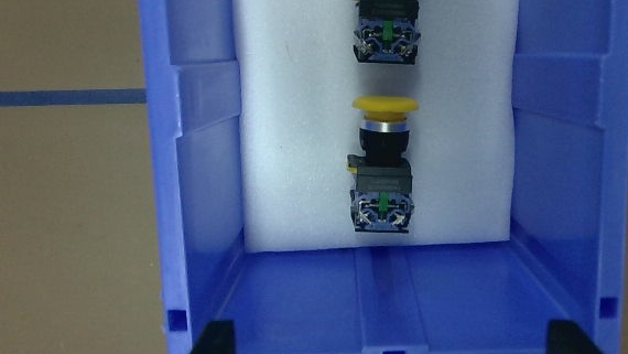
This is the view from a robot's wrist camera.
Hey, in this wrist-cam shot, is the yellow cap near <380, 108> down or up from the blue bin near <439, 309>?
Up

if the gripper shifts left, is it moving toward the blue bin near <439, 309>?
Nope

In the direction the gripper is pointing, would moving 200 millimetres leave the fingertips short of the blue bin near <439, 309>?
Nope

